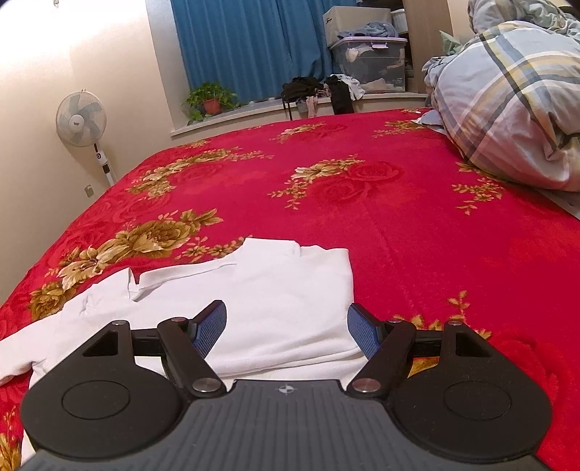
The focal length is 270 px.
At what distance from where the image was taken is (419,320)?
272 mm

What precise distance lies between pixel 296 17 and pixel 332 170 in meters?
2.11

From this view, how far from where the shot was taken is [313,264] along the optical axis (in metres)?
0.35

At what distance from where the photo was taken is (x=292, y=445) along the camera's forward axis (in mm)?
39

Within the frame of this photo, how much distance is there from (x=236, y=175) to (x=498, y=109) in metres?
0.72

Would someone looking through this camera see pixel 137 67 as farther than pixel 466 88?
Yes

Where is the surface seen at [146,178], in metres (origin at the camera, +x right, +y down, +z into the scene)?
(-0.578, -0.265, 0.991)

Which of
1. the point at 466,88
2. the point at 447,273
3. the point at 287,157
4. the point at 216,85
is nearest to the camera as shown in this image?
the point at 447,273

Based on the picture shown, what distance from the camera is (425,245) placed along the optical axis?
0.38 m

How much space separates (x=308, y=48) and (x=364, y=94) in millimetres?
816

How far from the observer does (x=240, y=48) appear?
195.5cm

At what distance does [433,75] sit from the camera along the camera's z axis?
995 mm

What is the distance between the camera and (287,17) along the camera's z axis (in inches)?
70.13

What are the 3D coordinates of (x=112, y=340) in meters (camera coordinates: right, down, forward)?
(-0.061, 0.034, 0.076)

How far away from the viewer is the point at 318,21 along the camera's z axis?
5.921 ft

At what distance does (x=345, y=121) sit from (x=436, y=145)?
21.82 inches

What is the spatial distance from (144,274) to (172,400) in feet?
1.28

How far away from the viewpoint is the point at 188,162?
40.89 inches

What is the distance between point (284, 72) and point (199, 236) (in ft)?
7.13

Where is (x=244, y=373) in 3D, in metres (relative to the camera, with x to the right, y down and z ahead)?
(-0.042, 0.130, 0.245)

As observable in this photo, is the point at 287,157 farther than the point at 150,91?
No

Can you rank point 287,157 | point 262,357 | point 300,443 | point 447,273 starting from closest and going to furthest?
point 300,443 < point 262,357 < point 447,273 < point 287,157

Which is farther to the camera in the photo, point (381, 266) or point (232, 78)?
point (232, 78)
